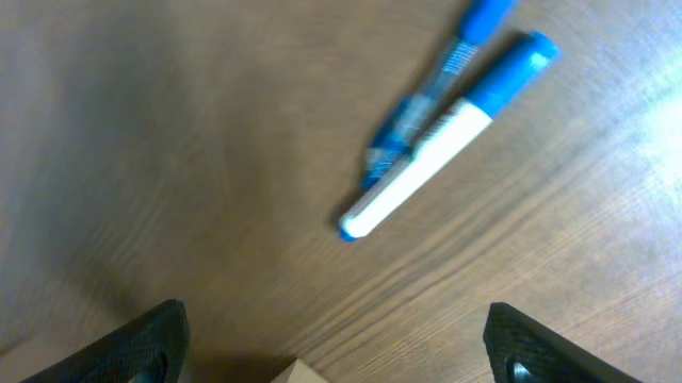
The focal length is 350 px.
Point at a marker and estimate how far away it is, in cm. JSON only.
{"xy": [458, 127], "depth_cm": 16.3}
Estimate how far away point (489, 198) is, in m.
0.186
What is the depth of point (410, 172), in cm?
17.6
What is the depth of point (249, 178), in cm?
21.9
